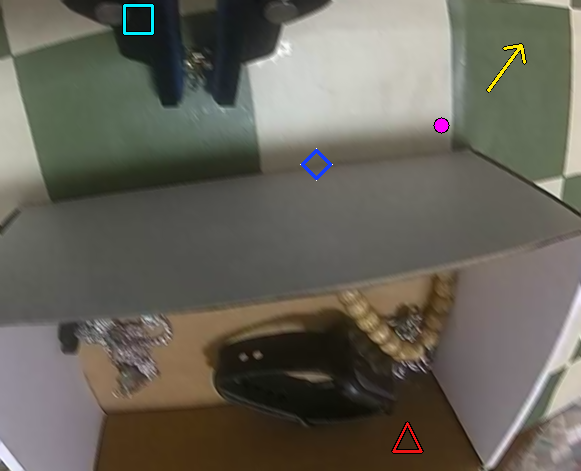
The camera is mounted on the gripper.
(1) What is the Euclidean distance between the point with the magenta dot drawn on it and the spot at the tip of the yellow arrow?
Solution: Approx. 2.1 inches.
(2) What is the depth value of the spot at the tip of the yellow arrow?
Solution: Approx. 5.6 inches.
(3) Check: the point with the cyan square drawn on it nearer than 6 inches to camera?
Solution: Yep.
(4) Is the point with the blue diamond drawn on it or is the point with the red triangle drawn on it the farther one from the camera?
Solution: The point with the red triangle drawn on it.
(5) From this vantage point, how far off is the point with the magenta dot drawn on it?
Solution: Approx. 5.9 inches.
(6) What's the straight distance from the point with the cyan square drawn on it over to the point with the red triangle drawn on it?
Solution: Approx. 7.5 inches.
